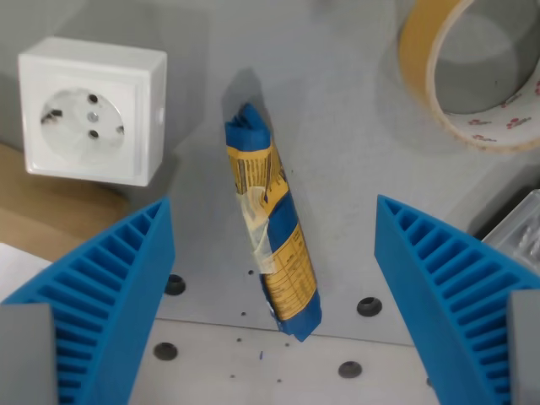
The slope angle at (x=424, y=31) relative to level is 90°.
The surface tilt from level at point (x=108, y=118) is 31°.
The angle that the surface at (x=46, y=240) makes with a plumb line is 72°.
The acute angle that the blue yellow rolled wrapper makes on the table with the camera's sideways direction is 74°.
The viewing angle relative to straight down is 27°.
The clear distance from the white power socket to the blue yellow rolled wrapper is 1.3 inches.
